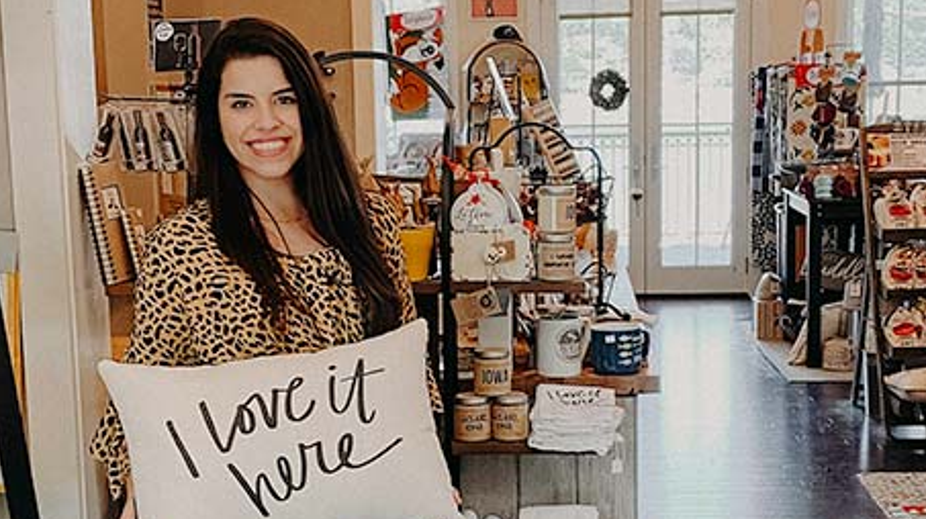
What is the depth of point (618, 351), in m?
3.316
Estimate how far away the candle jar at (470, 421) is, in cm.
311.7
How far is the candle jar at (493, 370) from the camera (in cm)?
317.2
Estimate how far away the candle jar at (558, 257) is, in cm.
327.7
